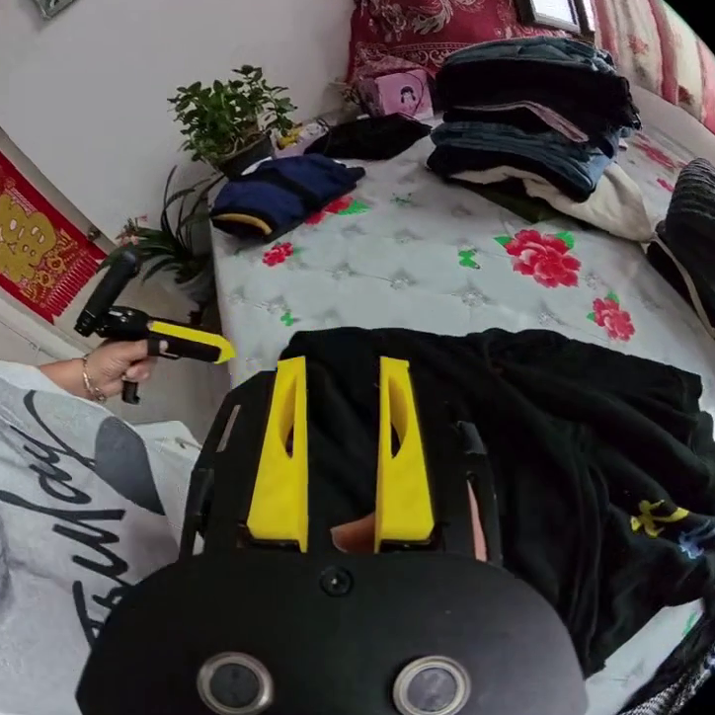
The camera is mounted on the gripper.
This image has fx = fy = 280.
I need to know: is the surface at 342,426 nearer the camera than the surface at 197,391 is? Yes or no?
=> yes
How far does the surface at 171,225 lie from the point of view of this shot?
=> around 0.974 metres
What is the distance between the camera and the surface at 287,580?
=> around 0.042 metres
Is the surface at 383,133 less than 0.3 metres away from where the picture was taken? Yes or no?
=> no
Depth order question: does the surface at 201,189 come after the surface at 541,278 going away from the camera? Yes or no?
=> yes
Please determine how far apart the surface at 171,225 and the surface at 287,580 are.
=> around 1.382 metres
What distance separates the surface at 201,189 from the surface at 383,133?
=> around 0.816 metres
